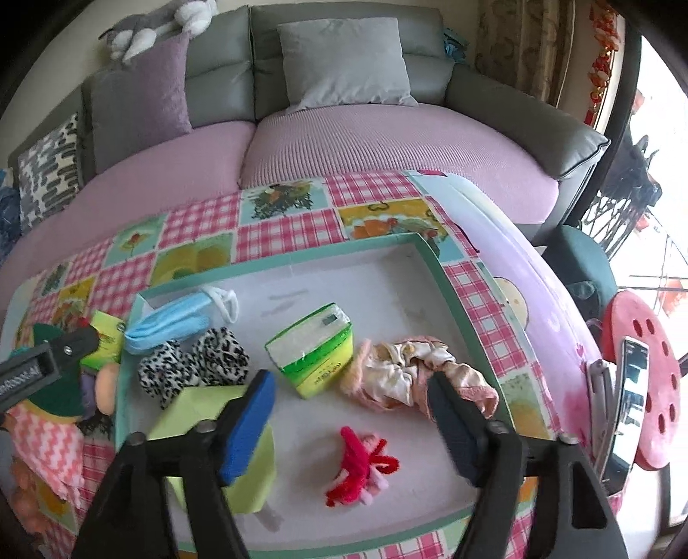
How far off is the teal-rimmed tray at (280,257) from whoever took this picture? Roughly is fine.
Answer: 226 mm.
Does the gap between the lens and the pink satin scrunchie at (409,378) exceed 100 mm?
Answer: Yes.
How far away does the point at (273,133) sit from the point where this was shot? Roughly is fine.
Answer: 523 mm.
